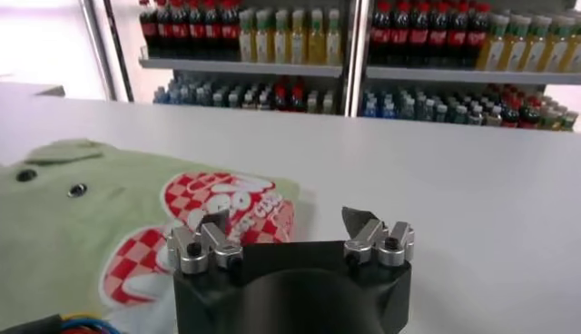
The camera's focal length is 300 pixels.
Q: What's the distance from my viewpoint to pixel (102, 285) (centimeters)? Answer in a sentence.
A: In this image, the depth of pixel (102, 285) is roughly 20.8 centimeters.
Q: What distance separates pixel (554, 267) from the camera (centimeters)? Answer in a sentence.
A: The camera is separated from pixel (554, 267) by 24.6 centimeters.
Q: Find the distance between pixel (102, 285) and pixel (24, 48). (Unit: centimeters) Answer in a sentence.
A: From pixel (102, 285) to pixel (24, 48) it is 270.3 centimeters.
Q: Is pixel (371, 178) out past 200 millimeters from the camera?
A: yes
